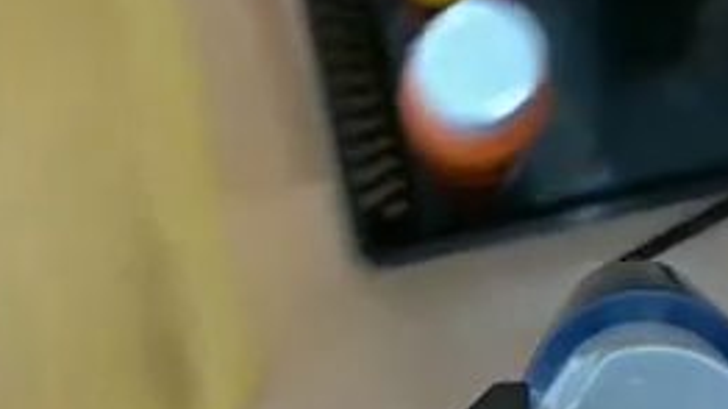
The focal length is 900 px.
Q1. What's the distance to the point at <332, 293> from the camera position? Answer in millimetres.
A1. Roughly 288 mm

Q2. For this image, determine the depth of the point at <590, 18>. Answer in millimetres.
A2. Roughly 290 mm

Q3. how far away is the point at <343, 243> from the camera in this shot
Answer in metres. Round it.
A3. Roughly 0.29 m

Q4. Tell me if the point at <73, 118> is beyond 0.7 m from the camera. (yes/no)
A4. No

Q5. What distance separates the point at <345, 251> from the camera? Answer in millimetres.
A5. Roughly 290 mm

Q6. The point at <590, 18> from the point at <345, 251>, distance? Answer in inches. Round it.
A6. Roughly 4 in

